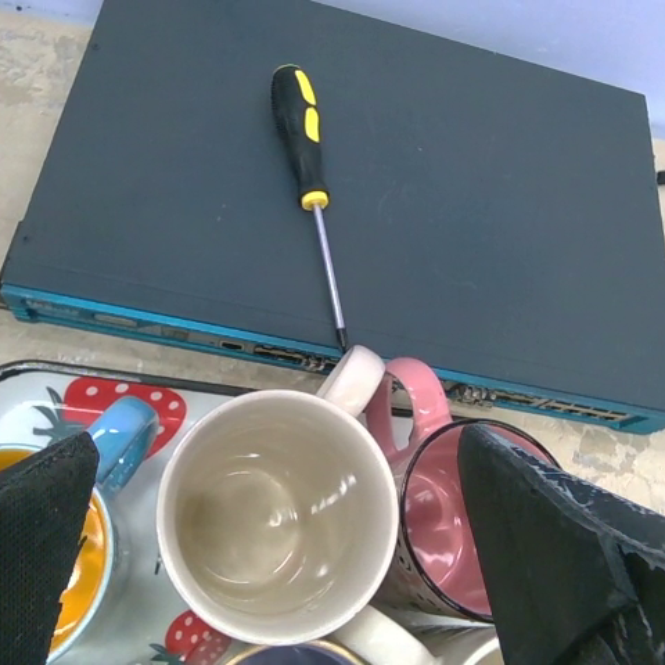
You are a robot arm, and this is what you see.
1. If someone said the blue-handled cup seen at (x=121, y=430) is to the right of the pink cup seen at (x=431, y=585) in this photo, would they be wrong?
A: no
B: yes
B
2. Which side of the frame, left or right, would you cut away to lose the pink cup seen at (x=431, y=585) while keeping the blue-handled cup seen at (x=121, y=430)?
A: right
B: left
A
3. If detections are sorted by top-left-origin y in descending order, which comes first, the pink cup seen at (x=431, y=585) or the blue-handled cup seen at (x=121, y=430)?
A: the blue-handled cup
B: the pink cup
B
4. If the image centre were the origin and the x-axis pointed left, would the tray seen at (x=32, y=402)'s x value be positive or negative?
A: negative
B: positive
B
